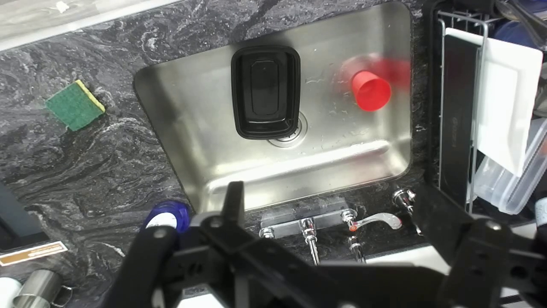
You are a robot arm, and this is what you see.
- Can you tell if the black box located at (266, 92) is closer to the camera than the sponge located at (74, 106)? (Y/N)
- N
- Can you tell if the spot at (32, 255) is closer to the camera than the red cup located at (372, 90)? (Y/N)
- N
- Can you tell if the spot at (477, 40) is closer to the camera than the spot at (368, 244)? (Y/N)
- Y
